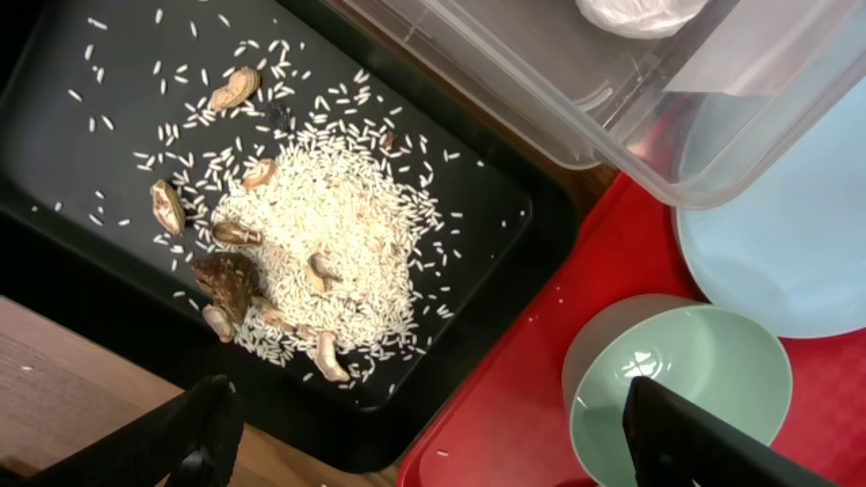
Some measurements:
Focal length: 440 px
What is the separation between the fingertips and the green bowl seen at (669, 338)? Answer in millimetres. Reply in plain English. About 224 mm.
